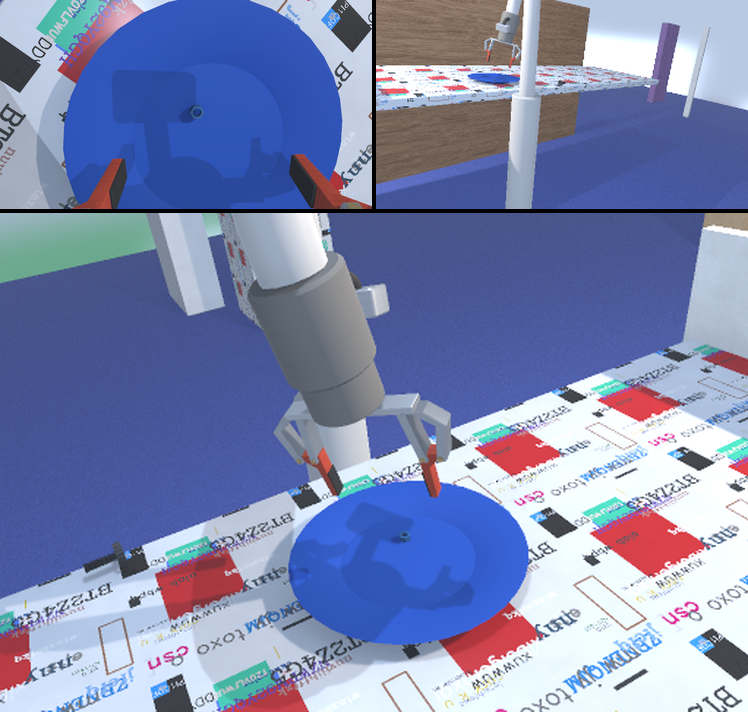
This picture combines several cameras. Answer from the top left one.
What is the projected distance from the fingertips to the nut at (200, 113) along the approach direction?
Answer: 64 mm
